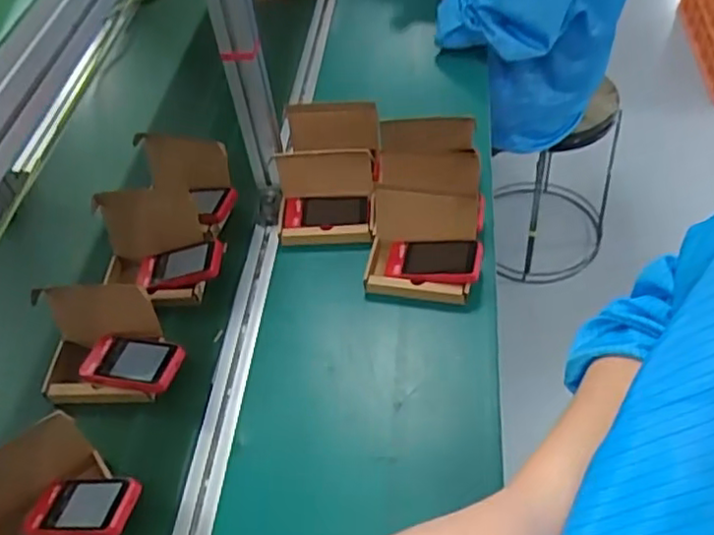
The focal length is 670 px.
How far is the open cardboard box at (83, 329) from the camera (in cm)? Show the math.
Edge pixels: (31, 304), (152, 304)
Physical span ≈ 15.7 cm
Span in the image = 152 − 31 = 121 px
Distance from the camera = focal length × physical span / span in the image = 670 × 15.7 / 121 = 86.9 cm
